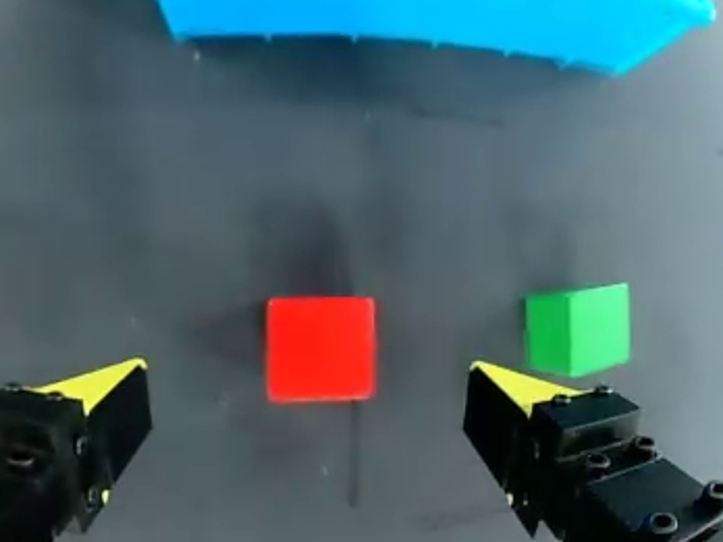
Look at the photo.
<question>Is the green cube at pixel (578, 329) in excess of 9 cm from the lens?
[A] Yes
[B] No</question>
<answer>A</answer>
<question>How far is the green cube at pixel (578, 329) away from point (391, 248)?
[A] 7.3 cm
[B] 14.4 cm</question>
<answer>A</answer>
<question>I want to know how far the red cube at pixel (320, 349) is from the camera.
[A] 5.9 cm
[B] 24.1 cm
[C] 11.9 cm</question>
<answer>C</answer>
